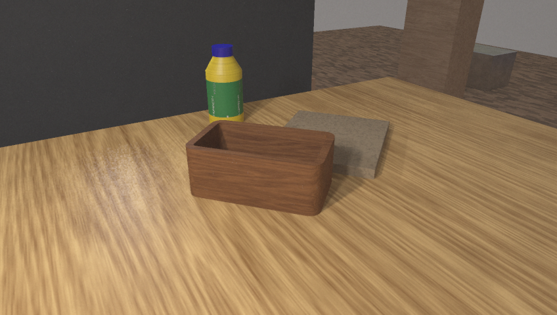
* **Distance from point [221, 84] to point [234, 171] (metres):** 0.212 metres
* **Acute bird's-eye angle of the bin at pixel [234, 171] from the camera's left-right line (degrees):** 17 degrees
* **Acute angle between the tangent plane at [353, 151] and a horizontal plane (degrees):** 0 degrees
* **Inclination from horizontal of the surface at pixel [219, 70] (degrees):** 59 degrees
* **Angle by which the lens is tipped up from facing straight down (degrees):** 63 degrees
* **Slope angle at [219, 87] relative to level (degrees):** 90 degrees
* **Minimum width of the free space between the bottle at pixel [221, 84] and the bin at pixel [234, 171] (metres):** 0.115 metres
